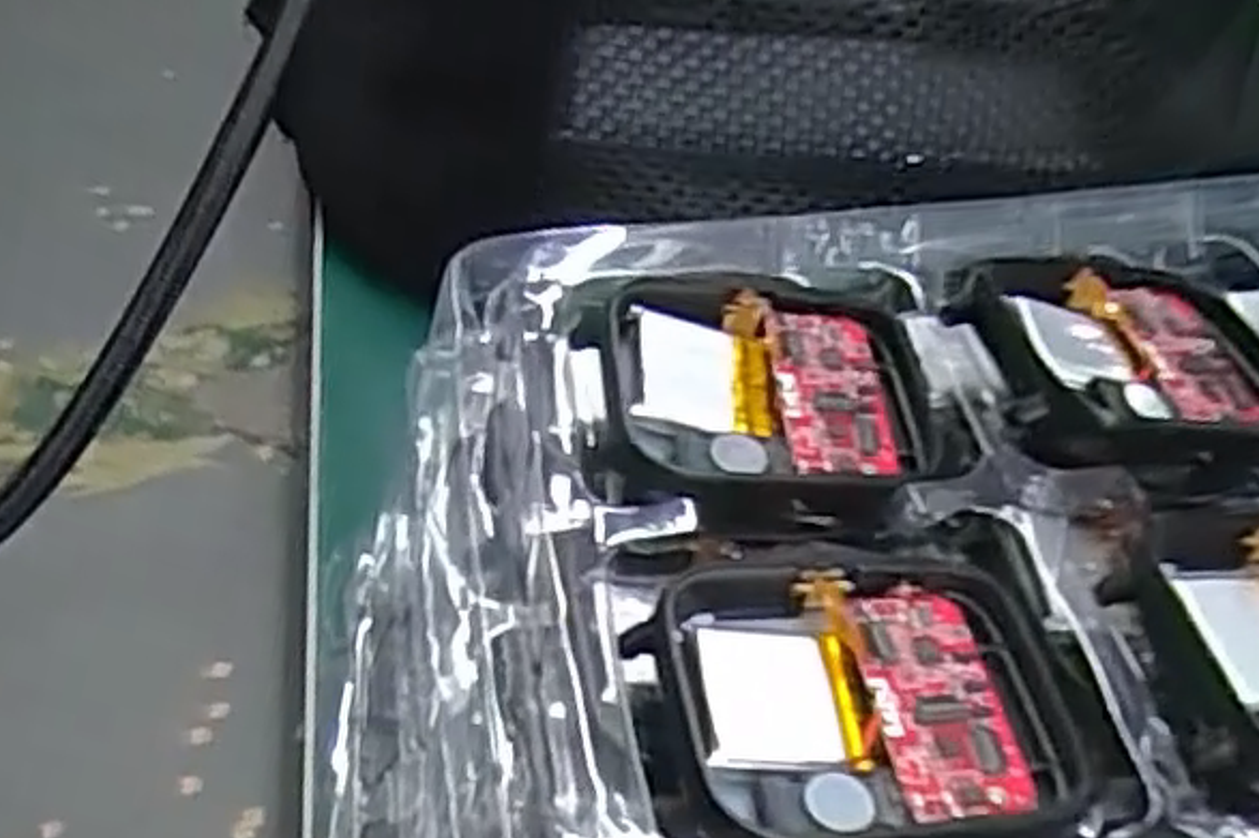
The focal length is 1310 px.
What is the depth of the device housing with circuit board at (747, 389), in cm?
17.3
